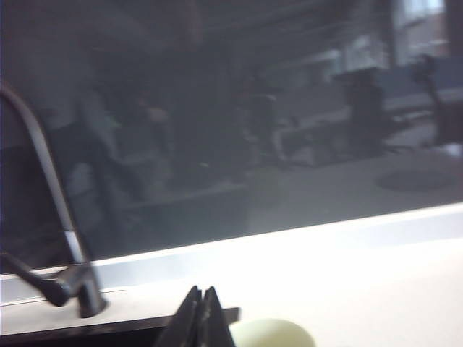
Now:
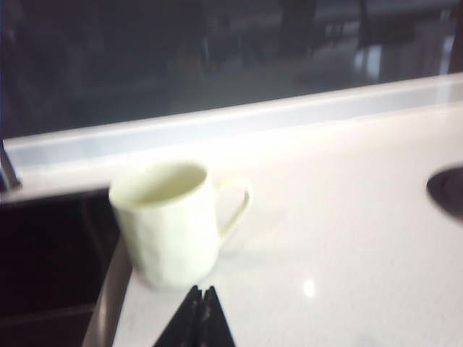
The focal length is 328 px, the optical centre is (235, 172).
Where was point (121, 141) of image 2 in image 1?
[203, 257]
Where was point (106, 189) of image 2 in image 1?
hidden
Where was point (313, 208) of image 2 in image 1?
out of view
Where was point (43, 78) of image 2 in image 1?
[137, 198]
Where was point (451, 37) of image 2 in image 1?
out of view
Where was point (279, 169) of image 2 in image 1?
[380, 304]
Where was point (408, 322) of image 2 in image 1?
out of view
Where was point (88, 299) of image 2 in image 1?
out of view
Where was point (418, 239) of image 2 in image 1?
out of view
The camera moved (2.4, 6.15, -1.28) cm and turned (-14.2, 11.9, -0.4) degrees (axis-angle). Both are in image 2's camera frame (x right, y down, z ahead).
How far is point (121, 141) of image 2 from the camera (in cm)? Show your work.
Match in image 1: (203, 257)
Lens distortion: small
With the camera's turn undone = (203, 257) rotated by (14.2, -11.9, 0.4) degrees = (133, 175)
Shift in y = 175 - 141 = 34 px
Pixels from centre = 175 - 172 = 3 px
Depth = (focal length × move down - pixels from centre × move ahead) / shift = (328 × 6.15 - 3 × (-1.28)) / 34 = (2017.2 - (-3.84)) / 34 = 2021.04 / 34 = 59.4 cm
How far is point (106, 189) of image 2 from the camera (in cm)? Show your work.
Match in image 1: hidden, so can't triangulate
Depth by eye ≈ 49.5 cm
